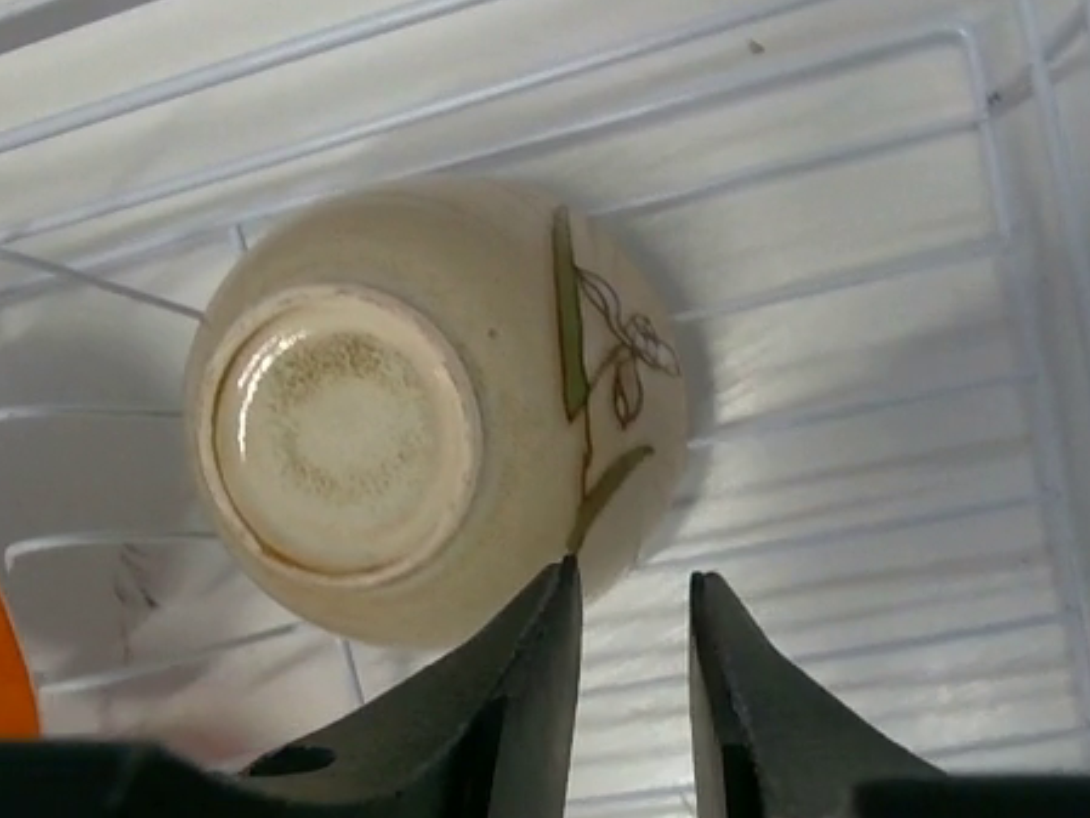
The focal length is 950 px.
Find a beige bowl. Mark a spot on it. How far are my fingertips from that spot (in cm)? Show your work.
Where the fingertips would meet: pixel (633, 590), depth: about 14.9 cm
Beige bowl: pixel (435, 387), depth: about 16.6 cm
Forward = object depth - fingertip depth = 16.6 - 14.9 = 1.7 cm
Right of the fingertips: about -3.5 cm
Down from the fingertips: about -3.3 cm
Distance = sqrt(forward^2 + right^2 + down^2) = sqrt(1.7^2 + (-3.5)^2 + (-3.3)^2) = 5.1 cm
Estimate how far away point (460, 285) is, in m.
0.17
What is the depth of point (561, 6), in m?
0.25
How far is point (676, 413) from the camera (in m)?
0.22
